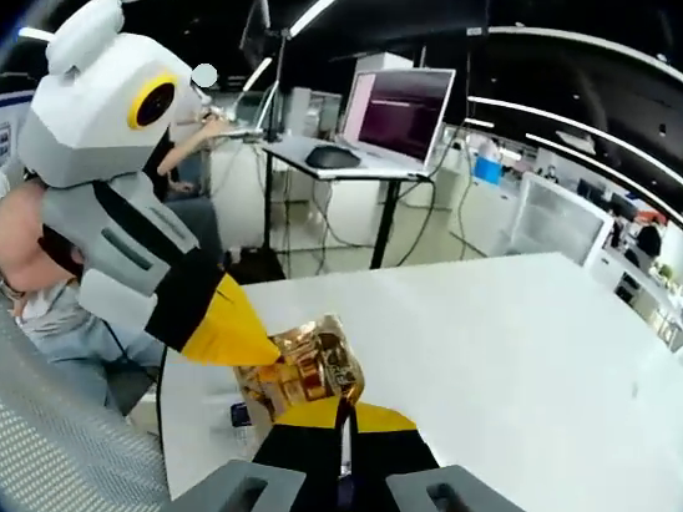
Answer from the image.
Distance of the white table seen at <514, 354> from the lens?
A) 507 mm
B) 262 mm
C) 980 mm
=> B)
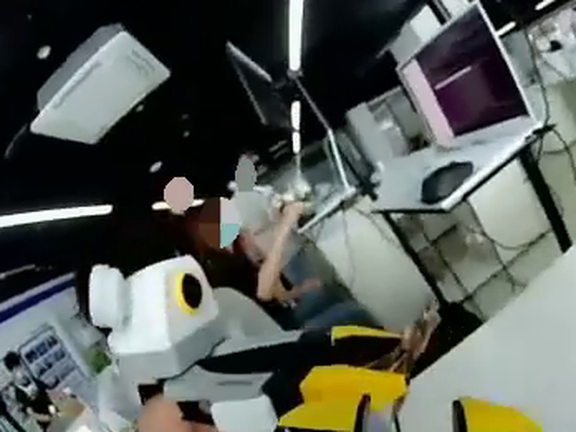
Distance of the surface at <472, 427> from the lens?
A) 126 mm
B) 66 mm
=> B)
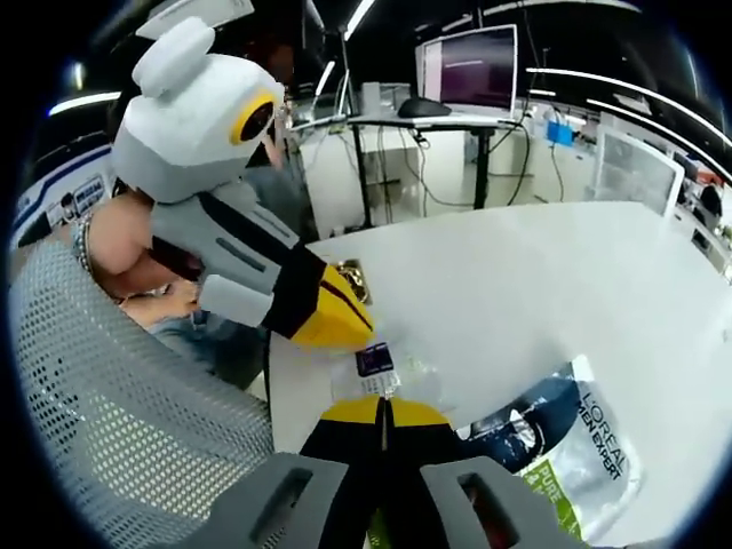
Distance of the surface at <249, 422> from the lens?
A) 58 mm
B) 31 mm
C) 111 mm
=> C)
